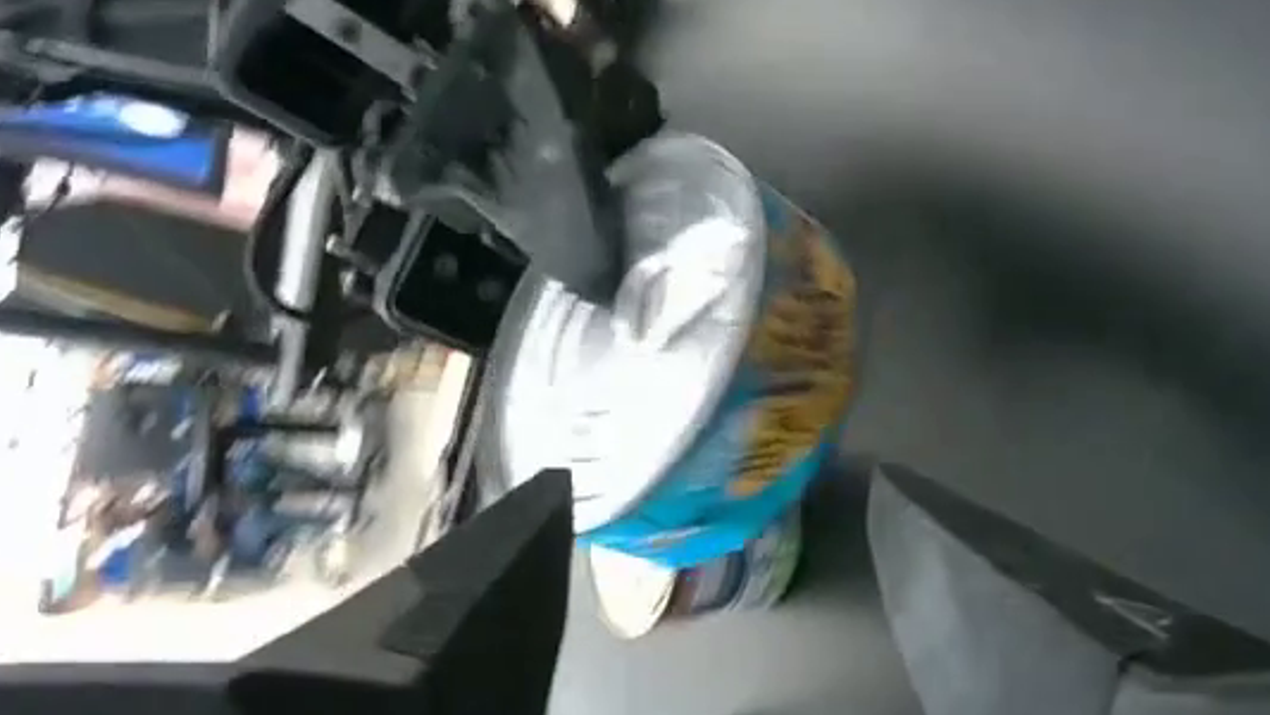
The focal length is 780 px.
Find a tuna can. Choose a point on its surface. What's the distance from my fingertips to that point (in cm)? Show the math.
Where the fingertips would meet: at (726, 500), depth ≈ 11.0 cm
Tuna can: at (673, 392), depth ≈ 13.6 cm
Ahead = object depth − fingertip depth = 13.6 − 11.0 = 2.6 cm
Right of the fingertips ≈ -0.7 cm
Down from the fingertips ≈ -1.4 cm
Distance = √(ahead² + right² + down²) = √(2.6² + (-0.7)² + (-1.4)²) = 3.0 cm
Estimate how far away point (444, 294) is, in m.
0.26
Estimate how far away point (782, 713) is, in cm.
37.0
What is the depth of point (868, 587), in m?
0.33
